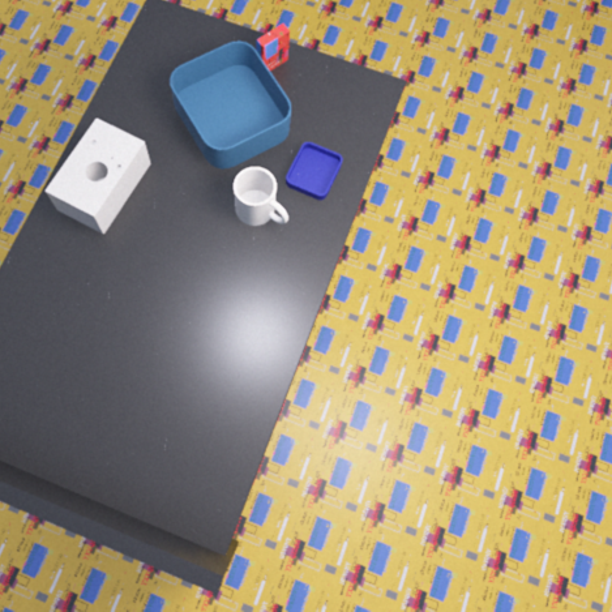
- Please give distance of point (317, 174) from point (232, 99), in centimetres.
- 22.3 cm.
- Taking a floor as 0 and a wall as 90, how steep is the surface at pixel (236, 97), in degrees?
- 0 degrees.
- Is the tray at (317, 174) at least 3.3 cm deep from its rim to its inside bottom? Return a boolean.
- False
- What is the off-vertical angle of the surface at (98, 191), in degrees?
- 90 degrees.
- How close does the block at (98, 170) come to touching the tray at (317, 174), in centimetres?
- 25.3 cm.
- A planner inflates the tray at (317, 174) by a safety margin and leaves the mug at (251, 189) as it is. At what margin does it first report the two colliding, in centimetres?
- 3.8 cm.
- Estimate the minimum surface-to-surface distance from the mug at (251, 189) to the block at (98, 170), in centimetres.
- 17.7 cm.
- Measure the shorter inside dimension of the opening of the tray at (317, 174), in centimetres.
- 7.3 cm.
